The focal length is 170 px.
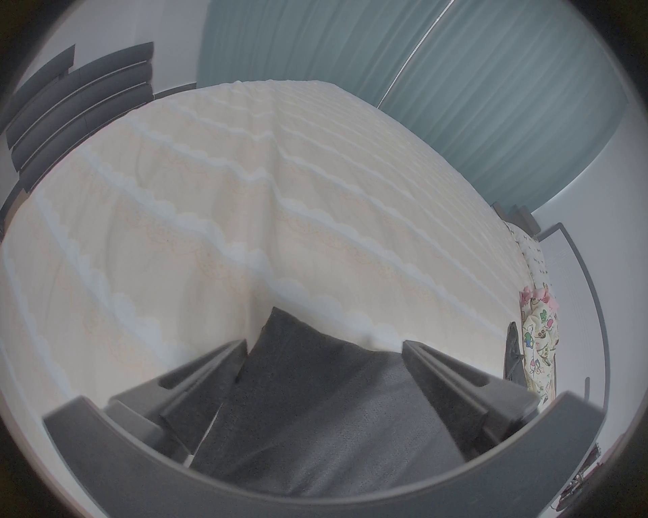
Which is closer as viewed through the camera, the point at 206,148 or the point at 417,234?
the point at 206,148

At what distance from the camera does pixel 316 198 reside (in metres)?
0.177

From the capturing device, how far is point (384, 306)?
0.147 m

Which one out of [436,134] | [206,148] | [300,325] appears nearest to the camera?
[300,325]

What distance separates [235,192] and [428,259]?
235 millimetres

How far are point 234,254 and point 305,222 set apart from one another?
68 millimetres

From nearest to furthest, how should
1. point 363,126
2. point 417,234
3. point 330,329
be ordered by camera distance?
point 330,329 < point 417,234 < point 363,126

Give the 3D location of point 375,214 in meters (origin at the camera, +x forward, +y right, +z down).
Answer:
(0.206, 0.063, -0.054)

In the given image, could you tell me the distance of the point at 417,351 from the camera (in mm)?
79

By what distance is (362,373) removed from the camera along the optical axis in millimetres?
97

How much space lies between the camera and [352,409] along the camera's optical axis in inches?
3.44

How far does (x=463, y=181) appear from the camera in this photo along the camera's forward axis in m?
0.763

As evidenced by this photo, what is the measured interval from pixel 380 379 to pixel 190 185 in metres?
0.218

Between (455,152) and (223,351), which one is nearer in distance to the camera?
(223,351)

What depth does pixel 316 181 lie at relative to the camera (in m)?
0.192

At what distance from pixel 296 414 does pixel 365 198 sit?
0.222 meters

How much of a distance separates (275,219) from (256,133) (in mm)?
155

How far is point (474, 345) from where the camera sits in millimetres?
175

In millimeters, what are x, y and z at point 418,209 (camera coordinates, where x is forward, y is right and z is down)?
(268, 159, -82)

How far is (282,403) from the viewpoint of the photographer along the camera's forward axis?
7.5 cm

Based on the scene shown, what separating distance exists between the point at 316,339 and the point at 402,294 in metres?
0.105

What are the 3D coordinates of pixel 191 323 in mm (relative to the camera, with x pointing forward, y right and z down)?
(86, -79, 38)

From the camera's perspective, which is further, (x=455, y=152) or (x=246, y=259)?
(x=455, y=152)
